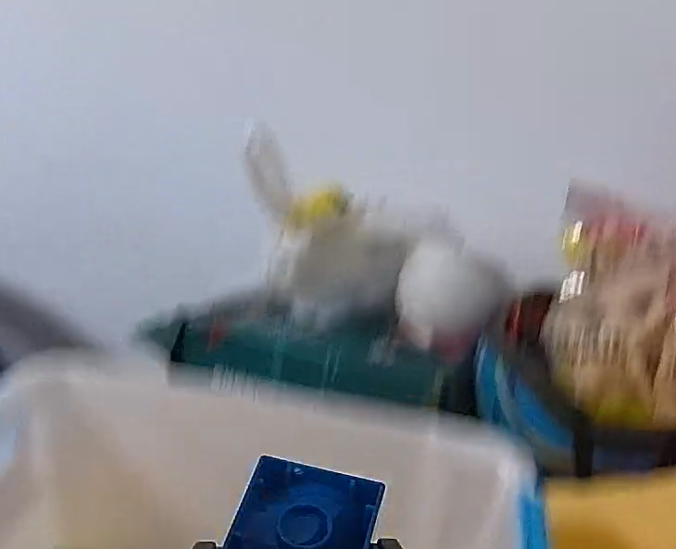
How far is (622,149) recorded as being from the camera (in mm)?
611

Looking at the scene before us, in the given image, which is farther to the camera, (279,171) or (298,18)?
(298,18)

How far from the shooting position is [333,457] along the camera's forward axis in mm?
323

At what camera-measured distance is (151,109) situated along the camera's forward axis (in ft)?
2.70

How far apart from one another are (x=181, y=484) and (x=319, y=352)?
0.25 m

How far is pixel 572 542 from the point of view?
0.38 metres

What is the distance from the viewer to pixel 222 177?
798 mm

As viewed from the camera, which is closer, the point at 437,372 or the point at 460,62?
the point at 437,372

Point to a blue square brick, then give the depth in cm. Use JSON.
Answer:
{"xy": [302, 540], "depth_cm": 12.7}

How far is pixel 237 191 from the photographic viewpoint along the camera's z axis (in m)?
0.79

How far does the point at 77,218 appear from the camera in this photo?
90.5 centimetres

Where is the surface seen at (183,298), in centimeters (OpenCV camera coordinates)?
(-19.3, 2.8, 85.3)

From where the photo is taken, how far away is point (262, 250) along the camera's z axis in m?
0.79

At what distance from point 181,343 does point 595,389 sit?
1.202 feet

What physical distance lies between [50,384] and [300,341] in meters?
0.29

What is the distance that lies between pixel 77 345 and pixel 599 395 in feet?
2.43

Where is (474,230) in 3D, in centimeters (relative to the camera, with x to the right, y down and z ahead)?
(13.7, -4.6, 68.7)

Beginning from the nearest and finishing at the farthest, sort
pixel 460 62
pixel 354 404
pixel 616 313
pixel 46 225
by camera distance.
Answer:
1. pixel 616 313
2. pixel 354 404
3. pixel 460 62
4. pixel 46 225
